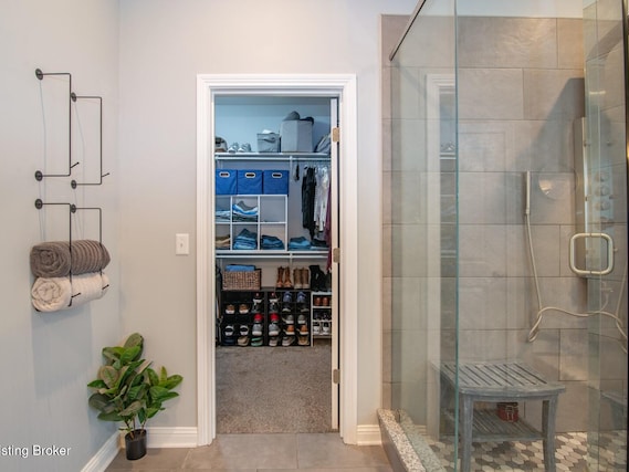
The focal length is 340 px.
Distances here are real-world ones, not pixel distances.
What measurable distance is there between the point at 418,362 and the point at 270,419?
1.07 m

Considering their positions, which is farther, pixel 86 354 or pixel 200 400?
pixel 200 400

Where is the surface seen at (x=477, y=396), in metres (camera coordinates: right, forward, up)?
(0.63, 1.36, -0.62)

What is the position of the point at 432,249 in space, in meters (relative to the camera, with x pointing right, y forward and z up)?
(0.49, 1.47, -0.06)

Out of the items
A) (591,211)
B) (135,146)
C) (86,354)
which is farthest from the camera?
(135,146)

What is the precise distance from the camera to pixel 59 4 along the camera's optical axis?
1.36m

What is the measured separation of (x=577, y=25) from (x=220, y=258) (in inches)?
129

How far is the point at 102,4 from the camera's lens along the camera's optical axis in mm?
1676

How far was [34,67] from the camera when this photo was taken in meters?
1.22

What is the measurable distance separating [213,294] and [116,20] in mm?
1578

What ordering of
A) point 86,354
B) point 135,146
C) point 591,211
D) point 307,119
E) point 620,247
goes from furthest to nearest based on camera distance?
point 307,119, point 135,146, point 86,354, point 591,211, point 620,247

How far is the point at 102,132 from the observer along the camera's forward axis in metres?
1.65

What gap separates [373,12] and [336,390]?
2153mm

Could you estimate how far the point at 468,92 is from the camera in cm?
152

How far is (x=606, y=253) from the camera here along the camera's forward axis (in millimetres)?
1147

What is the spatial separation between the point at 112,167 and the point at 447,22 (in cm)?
170

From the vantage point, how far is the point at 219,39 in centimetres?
187

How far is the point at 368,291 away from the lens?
6.32 ft

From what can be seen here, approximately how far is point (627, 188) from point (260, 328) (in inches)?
123

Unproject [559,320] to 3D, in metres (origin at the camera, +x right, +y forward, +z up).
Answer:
(1.12, 1.62, -0.38)

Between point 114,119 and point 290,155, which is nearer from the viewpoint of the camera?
point 114,119

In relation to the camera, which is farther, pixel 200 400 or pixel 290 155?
pixel 290 155

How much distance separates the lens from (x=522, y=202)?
65.9 inches
